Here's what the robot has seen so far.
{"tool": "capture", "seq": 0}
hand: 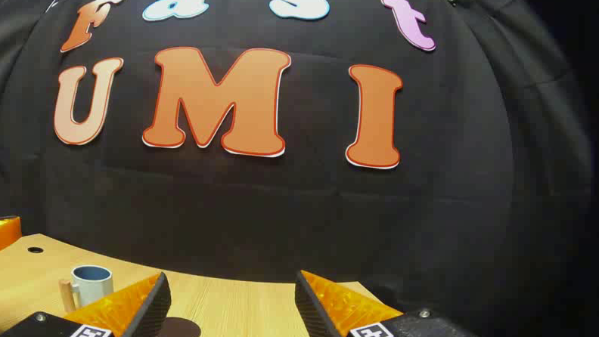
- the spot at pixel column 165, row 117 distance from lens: 516 mm
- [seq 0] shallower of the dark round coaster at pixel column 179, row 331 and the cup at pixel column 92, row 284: The cup
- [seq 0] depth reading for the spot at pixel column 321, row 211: 582 mm
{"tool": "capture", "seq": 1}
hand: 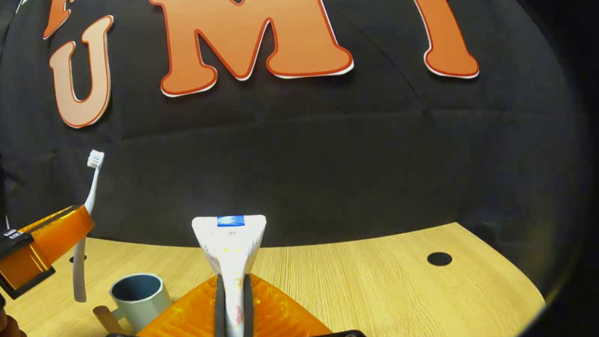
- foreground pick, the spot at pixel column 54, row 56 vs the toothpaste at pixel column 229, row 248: The toothpaste at pixel column 229, row 248
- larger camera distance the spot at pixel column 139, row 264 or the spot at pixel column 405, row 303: The spot at pixel column 139, row 264
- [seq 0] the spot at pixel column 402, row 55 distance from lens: 590 mm
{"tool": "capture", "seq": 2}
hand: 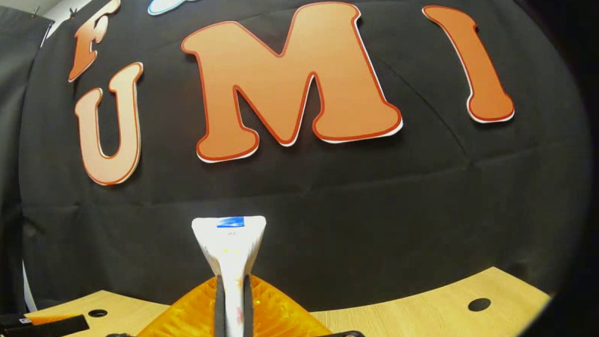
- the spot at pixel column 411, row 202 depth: 383 mm
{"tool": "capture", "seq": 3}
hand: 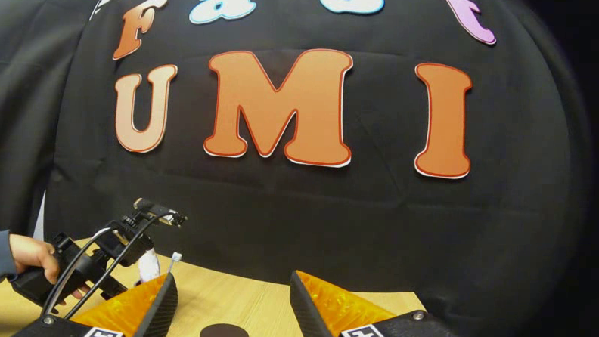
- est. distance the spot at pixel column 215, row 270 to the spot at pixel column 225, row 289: 114 mm
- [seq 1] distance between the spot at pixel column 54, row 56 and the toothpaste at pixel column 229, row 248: 799 mm
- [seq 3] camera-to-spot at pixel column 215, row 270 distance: 618 mm
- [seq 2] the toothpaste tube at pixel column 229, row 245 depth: 140 mm
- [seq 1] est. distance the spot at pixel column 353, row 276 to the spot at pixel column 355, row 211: 153 mm
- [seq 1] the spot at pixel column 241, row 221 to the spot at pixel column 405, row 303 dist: 304 mm
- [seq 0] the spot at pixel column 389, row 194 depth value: 597 mm
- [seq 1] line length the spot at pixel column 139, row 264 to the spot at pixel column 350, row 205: 474 mm
